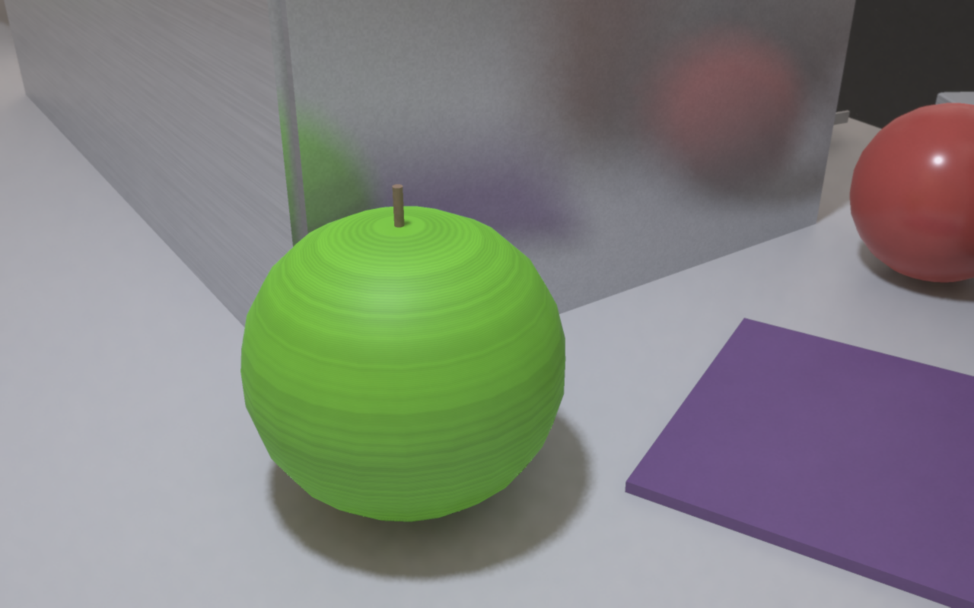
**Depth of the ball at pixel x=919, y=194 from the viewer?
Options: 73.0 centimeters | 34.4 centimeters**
34.4 centimeters

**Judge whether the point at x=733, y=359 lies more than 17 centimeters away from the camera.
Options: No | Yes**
Yes

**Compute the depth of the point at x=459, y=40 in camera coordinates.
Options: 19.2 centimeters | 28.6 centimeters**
28.6 centimeters

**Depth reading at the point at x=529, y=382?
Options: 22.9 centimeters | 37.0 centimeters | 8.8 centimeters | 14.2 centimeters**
22.9 centimeters

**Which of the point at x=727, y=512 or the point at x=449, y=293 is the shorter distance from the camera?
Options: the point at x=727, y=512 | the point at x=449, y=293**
the point at x=449, y=293

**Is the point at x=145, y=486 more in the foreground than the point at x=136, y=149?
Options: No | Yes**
Yes

